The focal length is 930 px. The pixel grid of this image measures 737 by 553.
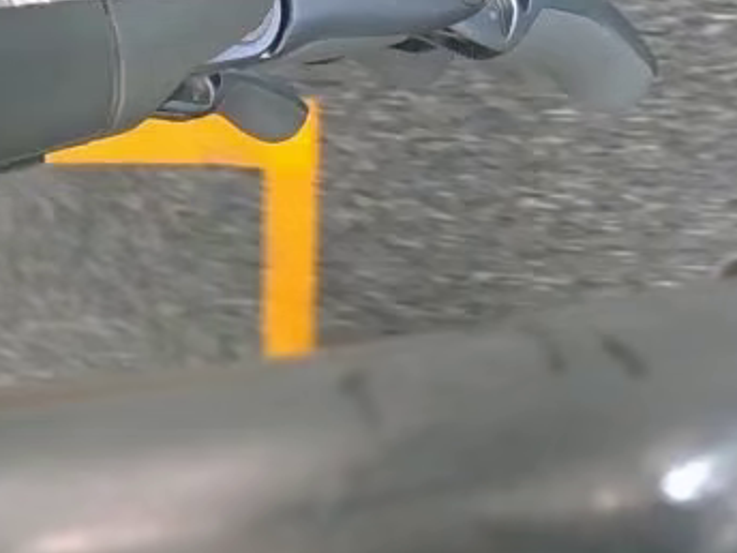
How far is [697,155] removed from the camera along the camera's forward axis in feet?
1.700

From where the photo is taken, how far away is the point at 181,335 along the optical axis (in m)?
0.646

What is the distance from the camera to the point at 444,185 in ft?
1.886

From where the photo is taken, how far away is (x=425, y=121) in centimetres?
58.1

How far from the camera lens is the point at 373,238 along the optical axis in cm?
59.2

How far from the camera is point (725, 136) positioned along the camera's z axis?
513 millimetres

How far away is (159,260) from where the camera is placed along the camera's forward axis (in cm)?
65.3

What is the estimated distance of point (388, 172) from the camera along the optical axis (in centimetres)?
58.9
